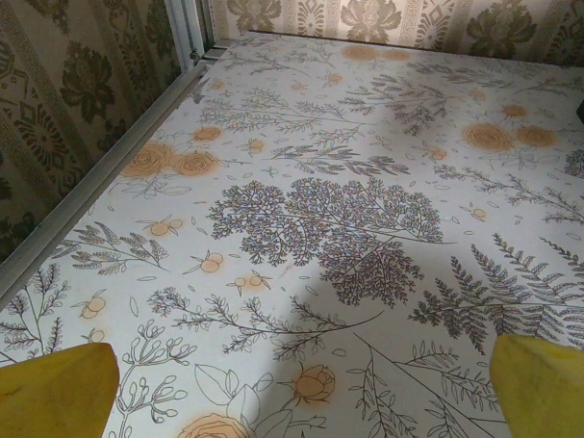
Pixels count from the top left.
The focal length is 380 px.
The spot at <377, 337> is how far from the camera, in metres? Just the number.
0.197
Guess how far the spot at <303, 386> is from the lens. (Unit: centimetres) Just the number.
18.1
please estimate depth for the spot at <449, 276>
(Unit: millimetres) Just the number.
222
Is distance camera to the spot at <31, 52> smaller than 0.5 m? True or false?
true
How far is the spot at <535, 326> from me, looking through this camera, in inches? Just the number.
7.8
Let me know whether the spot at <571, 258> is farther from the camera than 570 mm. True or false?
false
